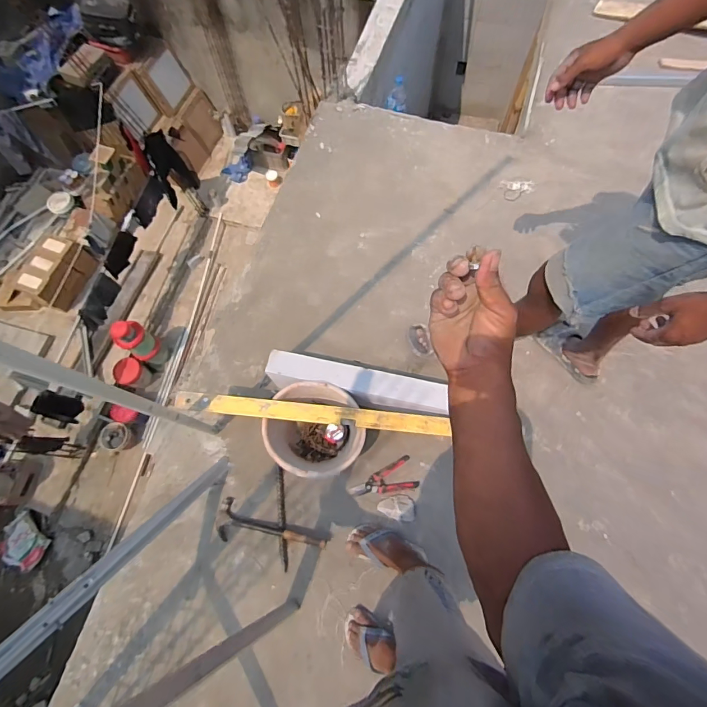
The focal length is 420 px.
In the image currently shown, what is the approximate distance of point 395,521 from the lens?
1268 mm

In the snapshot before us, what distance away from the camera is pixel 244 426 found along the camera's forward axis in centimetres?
137.8

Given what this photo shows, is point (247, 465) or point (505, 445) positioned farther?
point (247, 465)

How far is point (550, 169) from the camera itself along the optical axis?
5.811ft

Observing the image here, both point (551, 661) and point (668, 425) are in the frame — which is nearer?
point (551, 661)

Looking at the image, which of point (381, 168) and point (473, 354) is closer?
point (473, 354)

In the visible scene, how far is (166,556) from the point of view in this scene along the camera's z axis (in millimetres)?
1264

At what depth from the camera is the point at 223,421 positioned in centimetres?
144.7

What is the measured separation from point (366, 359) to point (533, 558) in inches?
43.25

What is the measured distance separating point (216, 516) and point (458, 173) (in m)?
1.604

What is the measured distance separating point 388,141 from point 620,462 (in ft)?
5.052

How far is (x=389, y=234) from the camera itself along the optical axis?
1.661 metres

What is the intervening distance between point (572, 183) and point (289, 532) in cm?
173.3

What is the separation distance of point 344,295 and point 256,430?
23.28 inches

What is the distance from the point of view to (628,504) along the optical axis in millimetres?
1267

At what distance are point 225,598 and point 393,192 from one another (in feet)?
5.172

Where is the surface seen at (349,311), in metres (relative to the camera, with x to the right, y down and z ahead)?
(-0.014, -0.156, 1.547)

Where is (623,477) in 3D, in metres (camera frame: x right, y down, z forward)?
(0.841, 0.386, 1.296)

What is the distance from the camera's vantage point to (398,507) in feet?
4.205

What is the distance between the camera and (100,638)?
1213mm

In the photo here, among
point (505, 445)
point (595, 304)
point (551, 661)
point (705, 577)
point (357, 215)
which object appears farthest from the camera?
point (357, 215)

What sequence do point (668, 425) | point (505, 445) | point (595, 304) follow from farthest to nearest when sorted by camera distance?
point (668, 425) > point (595, 304) > point (505, 445)

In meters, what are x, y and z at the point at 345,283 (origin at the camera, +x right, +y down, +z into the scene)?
(-0.029, -0.268, 1.593)
